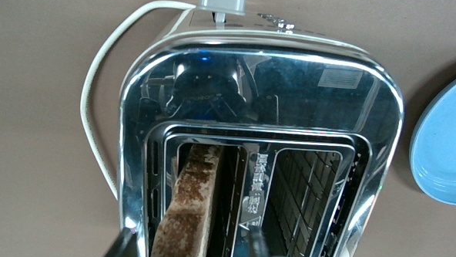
For the fingertips to meet the toaster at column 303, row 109, what sideways, vertical and forward/back shift is required (meters)?
0.055 metres to the right, 0.073 metres up and 0.012 metres back
For the fingertips to meet the blue plate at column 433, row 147, what sideways, vertical and forward/back shift is required (meters)?
0.283 metres to the right, 0.020 metres up and 0.204 metres forward
